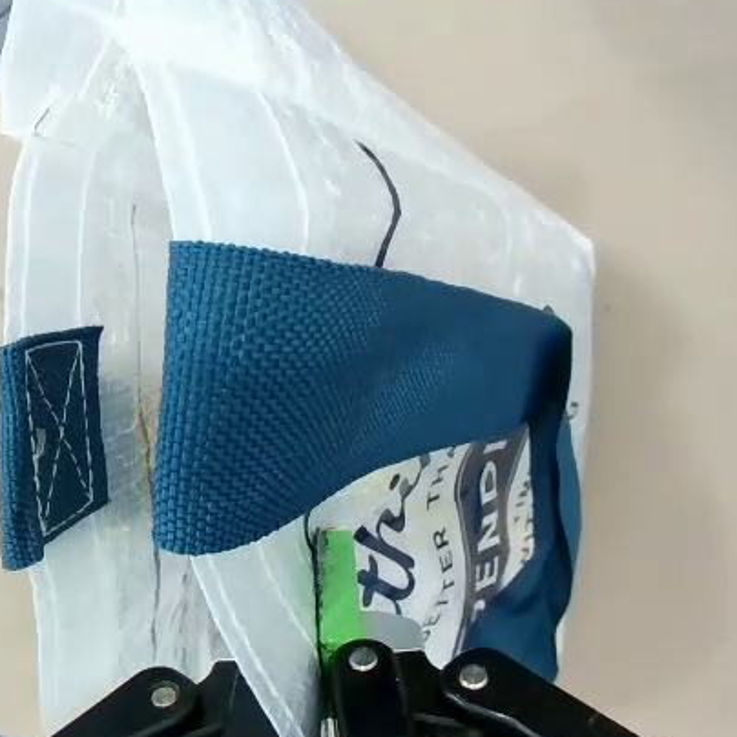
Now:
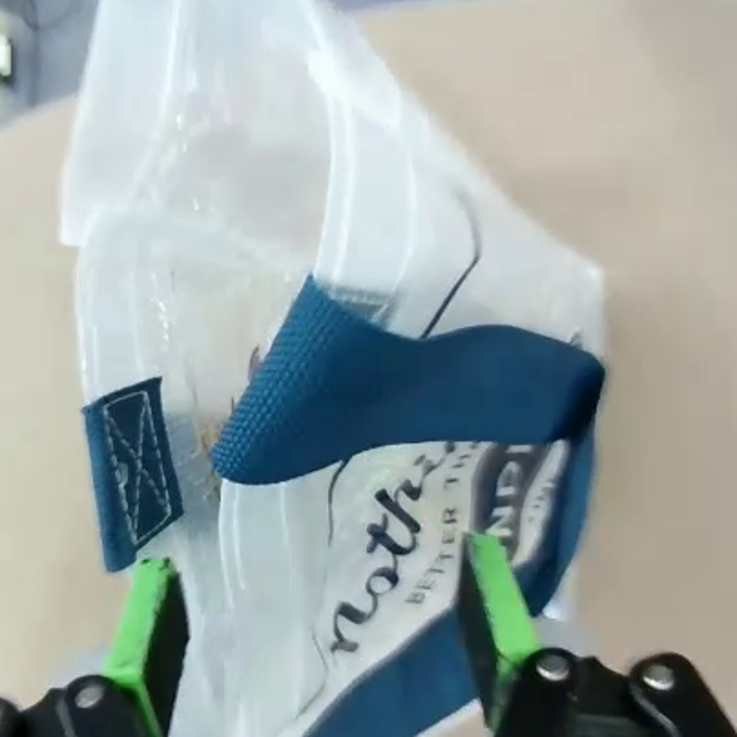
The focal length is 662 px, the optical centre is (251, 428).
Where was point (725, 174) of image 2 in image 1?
[718, 134]
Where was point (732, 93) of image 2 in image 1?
[723, 52]
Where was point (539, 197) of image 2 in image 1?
[523, 159]
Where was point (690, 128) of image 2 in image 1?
[681, 87]
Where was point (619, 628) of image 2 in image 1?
[620, 616]
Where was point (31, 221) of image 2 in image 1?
out of view
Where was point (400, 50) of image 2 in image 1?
[369, 7]
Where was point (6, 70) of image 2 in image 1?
out of view
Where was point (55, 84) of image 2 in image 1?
out of view
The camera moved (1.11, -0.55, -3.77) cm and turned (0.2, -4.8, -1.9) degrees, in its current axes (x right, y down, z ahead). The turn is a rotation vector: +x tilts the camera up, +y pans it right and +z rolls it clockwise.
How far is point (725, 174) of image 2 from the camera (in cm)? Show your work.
Same point in image 1: (718, 134)
Lens distortion: too large to triangulate
Depth by eye ~ 27.4 cm
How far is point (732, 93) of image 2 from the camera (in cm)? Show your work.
Same point in image 1: (723, 52)
Lens distortion: too large to triangulate
Depth by eye ~ 26.0 cm
